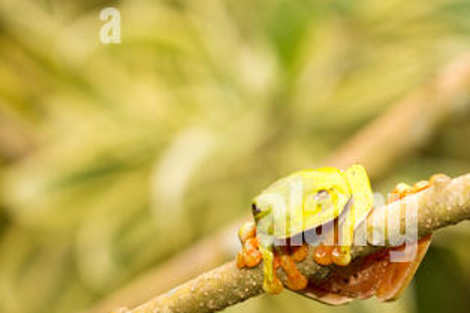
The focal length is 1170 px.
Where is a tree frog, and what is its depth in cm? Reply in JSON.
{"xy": [324, 217], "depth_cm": 28.0}
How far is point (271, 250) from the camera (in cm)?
28.7
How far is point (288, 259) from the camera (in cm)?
28.7
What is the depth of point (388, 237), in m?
0.28
